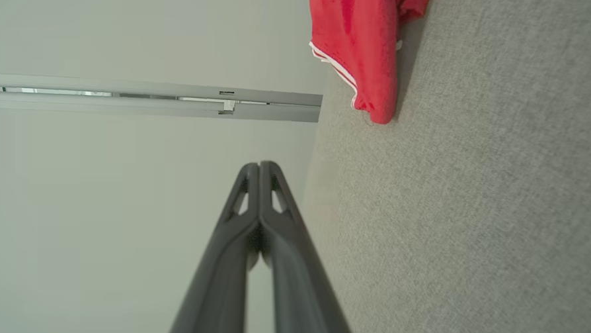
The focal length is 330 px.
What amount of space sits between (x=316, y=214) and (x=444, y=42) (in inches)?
9.08

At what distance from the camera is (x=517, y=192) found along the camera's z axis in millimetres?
148

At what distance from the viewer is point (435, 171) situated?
19.1cm

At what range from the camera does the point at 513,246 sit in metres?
0.153

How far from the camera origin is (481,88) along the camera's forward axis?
0.522 ft

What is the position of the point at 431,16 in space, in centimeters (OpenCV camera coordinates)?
(7.4, -8.2, 18.3)

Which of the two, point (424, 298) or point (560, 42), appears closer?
point (560, 42)

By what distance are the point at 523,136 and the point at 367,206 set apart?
132 millimetres

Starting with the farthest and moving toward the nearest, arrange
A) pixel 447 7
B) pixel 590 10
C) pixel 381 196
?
pixel 381 196, pixel 447 7, pixel 590 10

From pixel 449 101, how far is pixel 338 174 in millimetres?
143

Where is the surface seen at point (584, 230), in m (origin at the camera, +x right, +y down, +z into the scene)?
(0.101, 0.022, 0.127)

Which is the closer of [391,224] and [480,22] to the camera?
[480,22]

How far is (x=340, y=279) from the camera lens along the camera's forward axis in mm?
314

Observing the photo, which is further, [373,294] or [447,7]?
[373,294]

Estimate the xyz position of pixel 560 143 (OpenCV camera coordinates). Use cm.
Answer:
(9.7, -0.9, 13.1)

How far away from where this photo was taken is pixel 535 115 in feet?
0.453

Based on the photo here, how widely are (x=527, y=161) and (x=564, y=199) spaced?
0.019 meters

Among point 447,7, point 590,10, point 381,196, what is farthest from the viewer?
point 381,196

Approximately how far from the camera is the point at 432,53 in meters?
0.186

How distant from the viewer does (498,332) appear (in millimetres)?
164

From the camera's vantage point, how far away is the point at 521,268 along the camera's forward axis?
151 millimetres

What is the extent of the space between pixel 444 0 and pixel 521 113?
73 millimetres

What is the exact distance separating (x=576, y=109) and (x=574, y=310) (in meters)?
0.073
